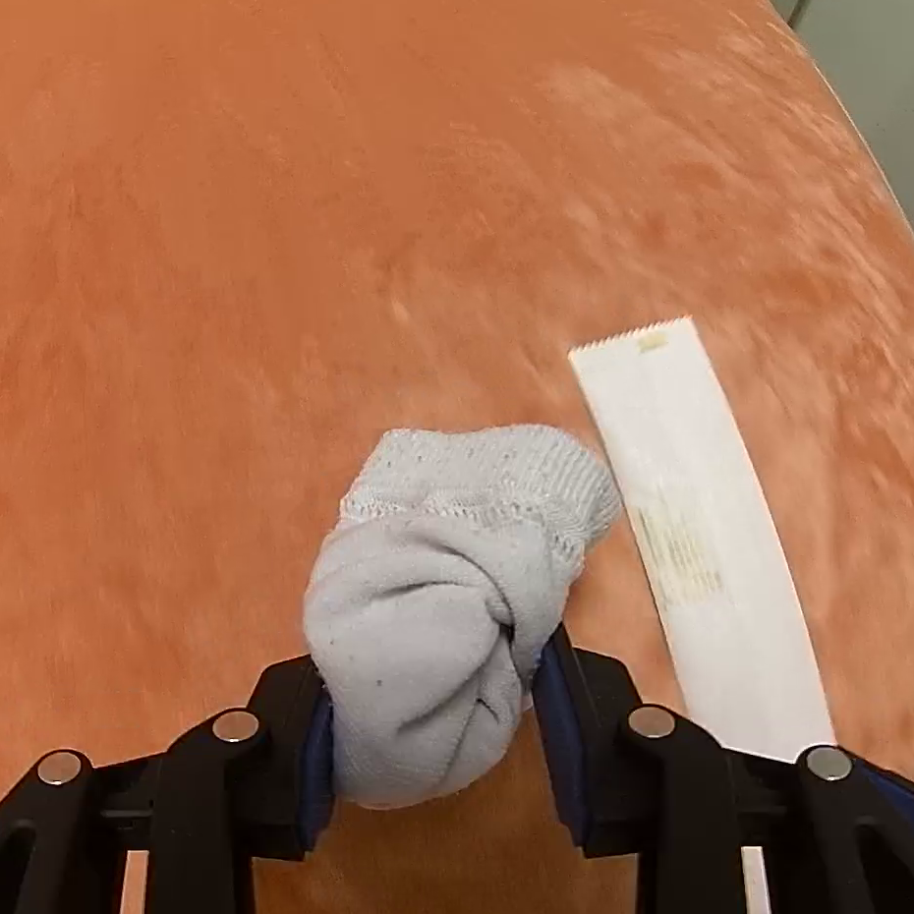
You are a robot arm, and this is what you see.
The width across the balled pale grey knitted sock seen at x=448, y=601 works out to 4 cm.
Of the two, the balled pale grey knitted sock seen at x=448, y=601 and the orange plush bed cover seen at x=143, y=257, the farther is the orange plush bed cover.
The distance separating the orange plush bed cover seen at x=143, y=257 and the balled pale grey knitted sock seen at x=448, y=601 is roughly 16 cm.
